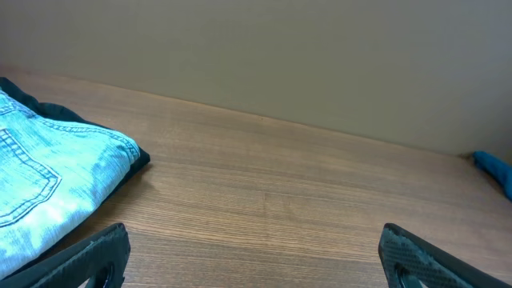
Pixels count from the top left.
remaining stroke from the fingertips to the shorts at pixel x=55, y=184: 0.14 meters
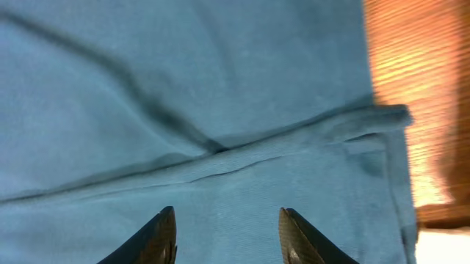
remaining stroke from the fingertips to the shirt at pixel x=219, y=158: 0.10 meters
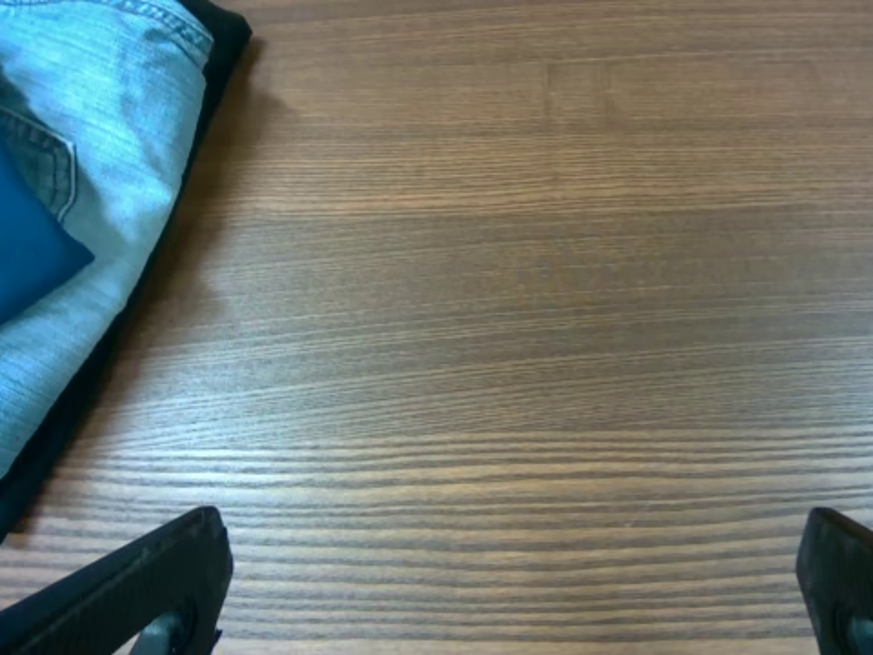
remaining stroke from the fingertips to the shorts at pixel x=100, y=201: 0.19 meters
